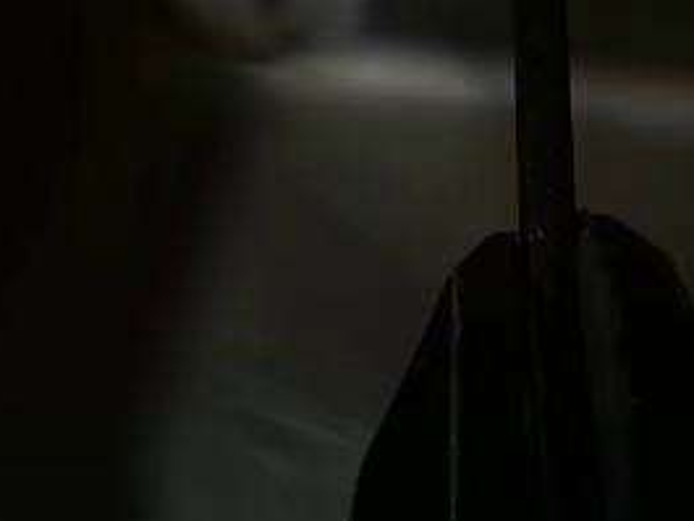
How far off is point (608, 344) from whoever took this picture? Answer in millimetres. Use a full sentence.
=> The depth of point (608, 344) is 83 mm.
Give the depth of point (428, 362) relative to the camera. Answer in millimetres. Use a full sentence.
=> Point (428, 362) appears at a camera distance of 86 mm.
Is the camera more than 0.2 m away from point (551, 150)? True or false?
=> false
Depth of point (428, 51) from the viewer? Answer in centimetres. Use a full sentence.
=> Along the camera's viewing axis, point (428, 51) is 39.6 cm out.
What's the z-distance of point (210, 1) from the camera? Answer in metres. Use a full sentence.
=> The camera sees point (210, 1) at a depth of 0.393 m.
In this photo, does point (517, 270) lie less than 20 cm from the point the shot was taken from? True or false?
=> true
